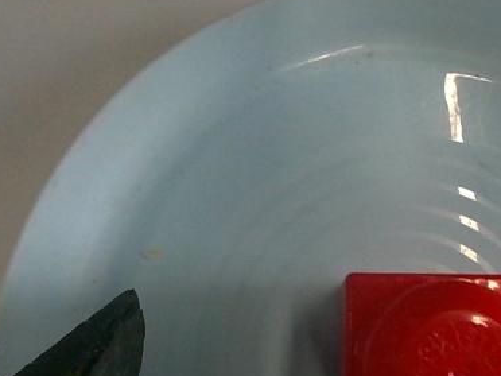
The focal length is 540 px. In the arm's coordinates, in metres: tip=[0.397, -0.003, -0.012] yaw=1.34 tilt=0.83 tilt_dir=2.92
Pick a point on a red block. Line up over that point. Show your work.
Red block: at (443, 375)
Going straight down, the gripper lands at: (366, 310)
Gap right in the picture ≈ 0.009 m
Gap up in the picture ≈ -0.010 m
Picture right, in the arm's axes = (cos(yaw), sin(yaw)) = (cos(1.34), sin(1.34)) = (0.229, 0.973)
Picture up, in the arm's axes = (-sin(yaw), cos(yaw)) = (-0.973, 0.229)
Move = gap right * picture right + gap up * picture up = 0.009 * (0.229, 0.973) + (-0.010) * (-0.973, 0.229) = (0.012, 0.006) m
Goal = tip + move = (0.397, -0.003) + (0.012, 0.006) = (0.409, 0.003) m
Length of the move = sqrt(0.012^2 + 0.006^2) = 0.013 m
Already lined up (within 0.02 m)? 0.013 < 0.02, so yes
